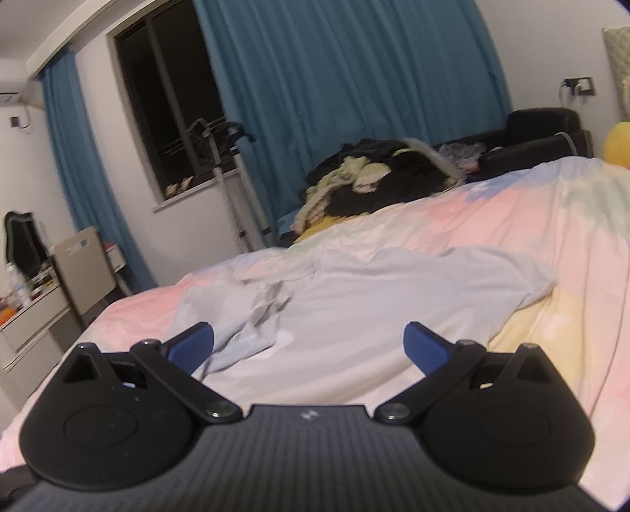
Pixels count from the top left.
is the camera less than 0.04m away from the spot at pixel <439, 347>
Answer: No
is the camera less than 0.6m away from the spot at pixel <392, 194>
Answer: No
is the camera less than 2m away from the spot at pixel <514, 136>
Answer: Yes
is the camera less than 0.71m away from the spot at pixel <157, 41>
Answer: No
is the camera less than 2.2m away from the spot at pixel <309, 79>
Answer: Yes
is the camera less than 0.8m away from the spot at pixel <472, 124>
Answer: No
